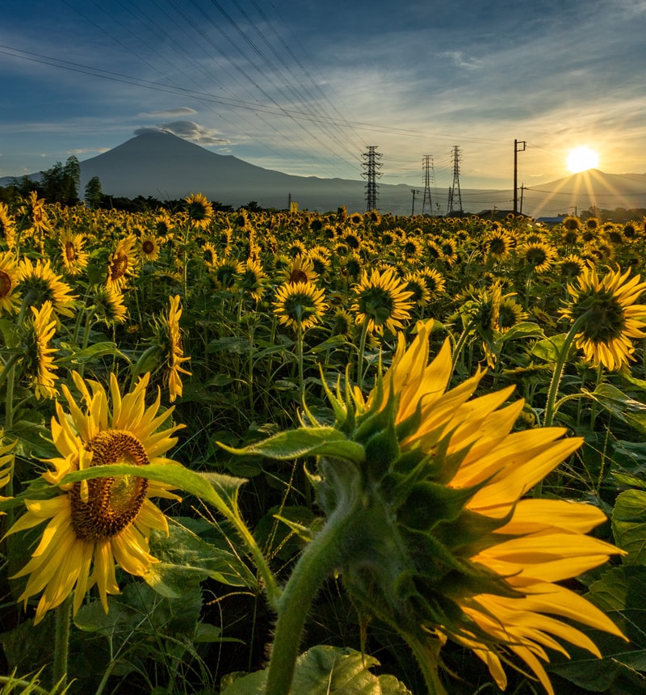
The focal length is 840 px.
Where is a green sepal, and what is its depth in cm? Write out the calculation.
Pixel: (304, 444)
Edge pixels: (219, 444), (361, 446)
Apparent size = sqrt((361 - 219)**2 + (446 - 444)**2) = 142 px
Real size ~ 8.0 cm
Distance = focal length * real size / apparent size = 840 * 8.0 / 142 = 47.3 cm
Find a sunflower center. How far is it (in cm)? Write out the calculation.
Pixel: (111, 490)
Edge pixels: (93, 541), (127, 431)
Apparent size = sqrt((127 - 93)**2 + (541 - 431)**2) = 115 px
Real size ~ 10.0 cm
Distance = focal length * real size / apparent size = 840 * 10.0 / 115 = 73.0 cm
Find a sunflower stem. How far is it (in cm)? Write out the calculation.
Pixel: (556, 384)
Edge pixels: (534, 495), (579, 316)
Apparent size = sqrt((579 - 534)**2 + (495 - 316)**2) = 185 px
Real size ~ 22.4 cm
Distance = focal length * real size / apparent size = 840 * 22.4 / 185 = 101.7 cm
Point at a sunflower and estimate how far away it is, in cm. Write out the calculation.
Pixel: (99, 501)
Edge pixels: (36, 622), (145, 375)
Apparent size = sqrt((145 - 36)**2 + (622 - 375)**2) = 270 px
Real size ~ 23.4 cm
Distance = focal length * real size / apparent size = 840 * 23.4 / 270 = 72.8 cm
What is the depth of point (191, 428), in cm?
153.2
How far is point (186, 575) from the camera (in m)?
0.73
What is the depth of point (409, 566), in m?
0.47
